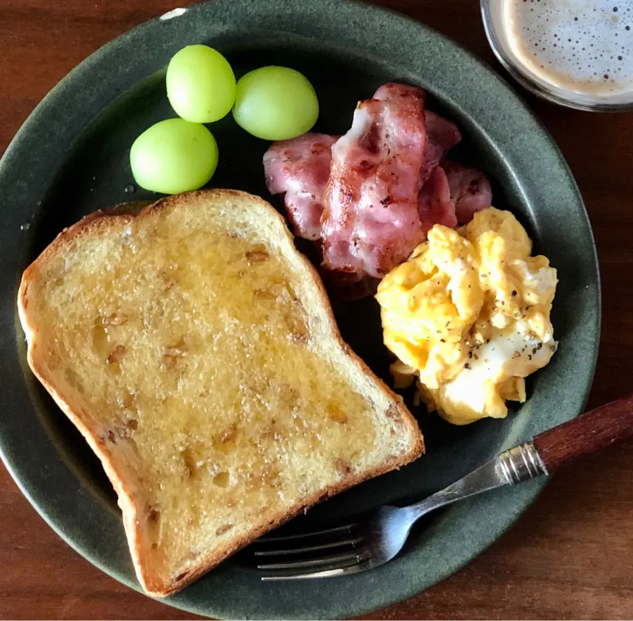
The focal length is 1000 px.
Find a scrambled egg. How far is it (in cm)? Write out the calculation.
Location: (471, 317)
Opposite edges: (451, 422), (490, 207)
Size in pixels = √((490 - 451)² + (422 - 207)²) = 219 px
True size ≈ 7.1 cm
Depth = focal length × true size / size in pixels = 1000 × 7.1 / 219 = 32.4 cm
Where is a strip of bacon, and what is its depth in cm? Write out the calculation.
Location: (376, 185)
Opposite edges: (357, 272), (398, 85)
Size in pixels = √((398 - 357)² + (272 - 85)²) = 191 px
True size ≈ 6.3 cm
Depth = focal length × true size / size in pixels = 1000 × 6.3 / 191 = 33.0 cm
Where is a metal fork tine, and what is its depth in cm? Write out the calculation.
Location: (310, 547)
Opposite edges: (254, 554), (361, 540)
Size in pixels = √((361 - 254)² + (554 - 540)²) = 108 px
True size ≈ 3.7 cm
Depth = focal length × true size / size in pixels = 1000 × 3.7 / 108 = 34.3 cm
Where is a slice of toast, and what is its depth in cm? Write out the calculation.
Location: (206, 375)
Opposite edges: (87, 216), (304, 506)
Size in pixels = √((304 - 87)² + (506 - 216)²) = 362 px
True size ≈ 12.2 cm
Depth = focal length × true size / size in pixels = 1000 × 12.2 / 362 = 33.7 cm
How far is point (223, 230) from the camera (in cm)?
34.0
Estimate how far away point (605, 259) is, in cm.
35.3
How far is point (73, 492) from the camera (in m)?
0.342
